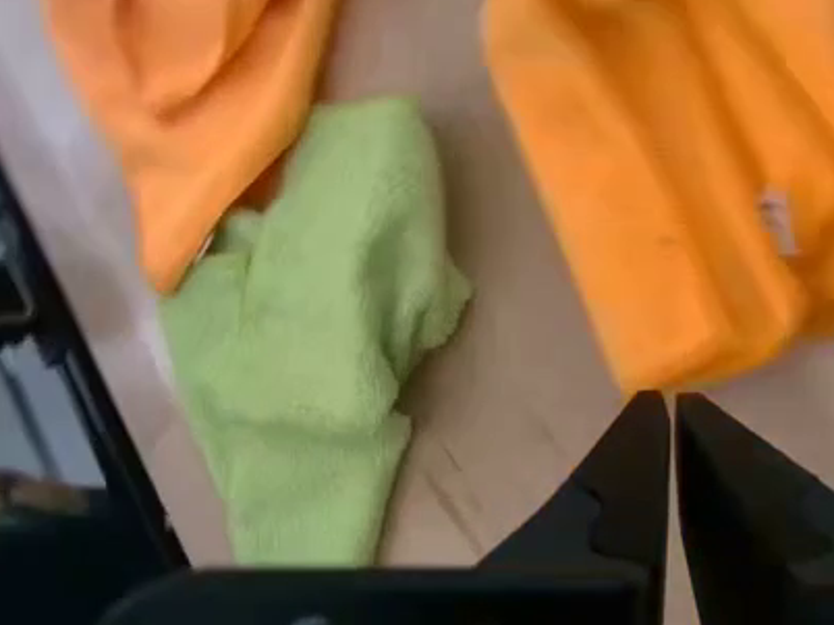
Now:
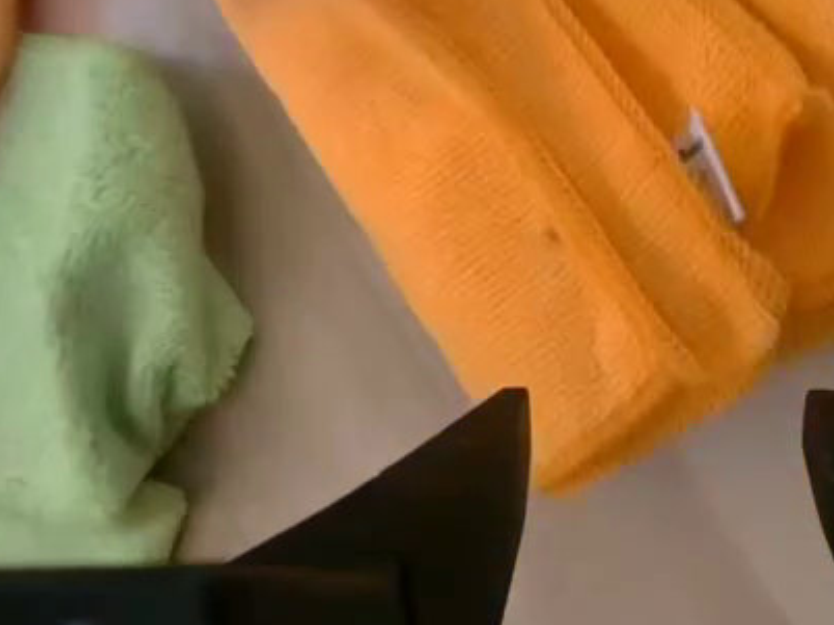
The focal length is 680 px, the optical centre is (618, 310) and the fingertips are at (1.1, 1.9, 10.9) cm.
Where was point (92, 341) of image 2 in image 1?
[376, 292]
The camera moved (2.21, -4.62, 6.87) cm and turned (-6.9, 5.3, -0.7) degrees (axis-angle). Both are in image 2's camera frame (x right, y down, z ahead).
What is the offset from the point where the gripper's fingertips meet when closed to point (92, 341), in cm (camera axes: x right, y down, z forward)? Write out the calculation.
Same point in image 1: (376, 292)
Lens distortion: small
Without the rotation = (376, 292) rotated by (6.9, -5.3, 0.7) degrees = (300, 203)
Parallax in x = 300 - 92 = 208 px
Pixels from centre = 300 - 618 = -318 px
Depth = (focal length · move right - pixels from centre · move ahead) / parallax = (680 · 2.21 - (-318) · 6.87) / 208 = (1502.8 - (-2184.66)) / 208 = 3687.46 / 208 = 17.7 cm
Right of the camera ≈ -13.9 cm
Down from the camera ≈ 0.8 cm
From the fingertips = (right, down, depth) - fingertips = (-13.9, 0.8, 17.7) - (1.1, 1.9, 10.9) = (-15.0, -1.1, 6.8) cm
Between the fingers? no
